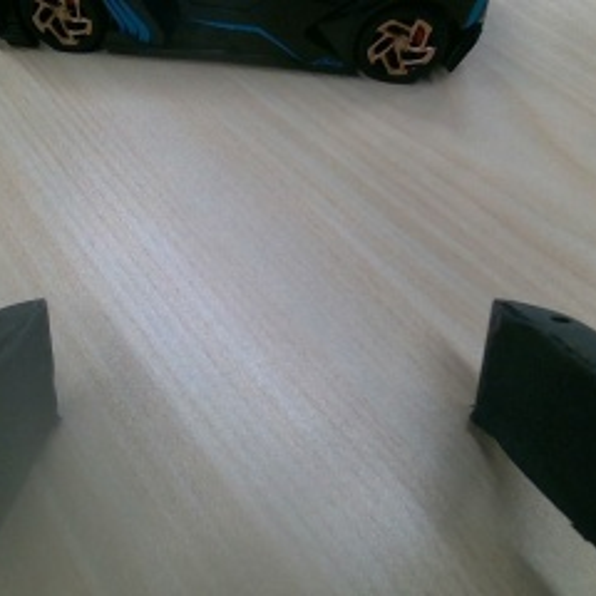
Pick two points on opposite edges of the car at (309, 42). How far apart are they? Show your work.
True span: about 12.7 cm
Edge pixels: (6, 42), (475, 42)
Span in the image = 475 - 6 = 469 px
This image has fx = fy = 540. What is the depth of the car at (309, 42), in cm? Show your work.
Distance from the camera = focal length * true span / span in the image = 540 * 12.7 / 469 = 14.6 cm
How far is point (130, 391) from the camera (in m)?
0.105
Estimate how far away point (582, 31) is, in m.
0.156
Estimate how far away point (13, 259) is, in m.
0.120
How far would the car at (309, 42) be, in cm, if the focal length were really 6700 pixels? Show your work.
Distance from the camera = focal length * true span / span in the image = 6700 * 12.7 / 469 = 181.4 cm
